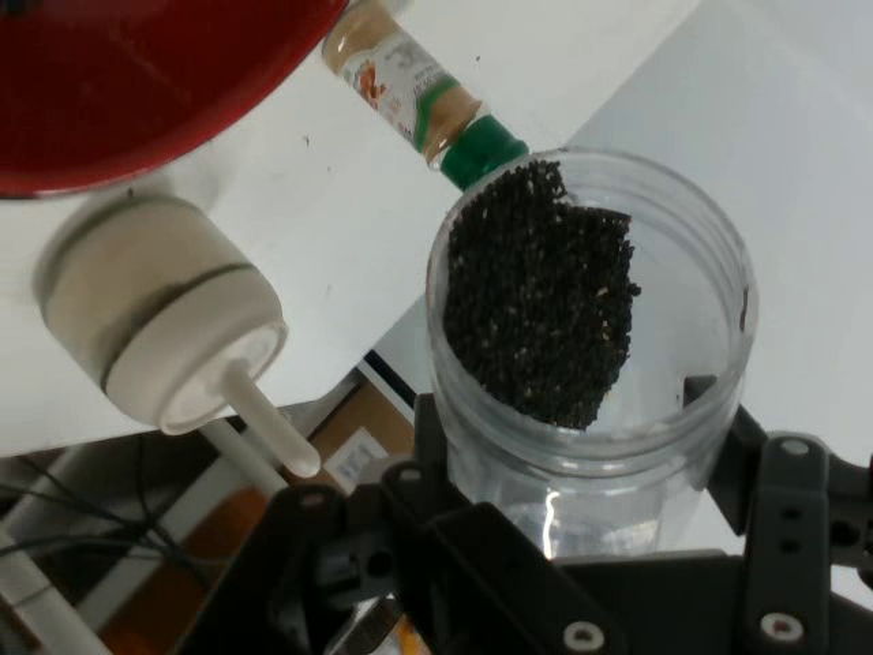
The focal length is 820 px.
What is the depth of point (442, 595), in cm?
11.8
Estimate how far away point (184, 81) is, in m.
0.239
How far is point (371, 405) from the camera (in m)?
1.431
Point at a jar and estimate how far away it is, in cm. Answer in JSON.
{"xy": [614, 487], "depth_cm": 15.5}
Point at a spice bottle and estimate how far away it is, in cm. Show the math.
Location: (461, 142)
Edges: (392, 126), (445, 73)
Size in the image = sqrt((445 - 392)^2 + (126 - 73)^2) = 75 px
Physical size: about 3.2 cm
Distance = focal length * physical size / size in the image = 820 * 3.2 / 75 = 35.0 cm
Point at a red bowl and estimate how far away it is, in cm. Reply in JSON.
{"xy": [116, 88], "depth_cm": 22.9}
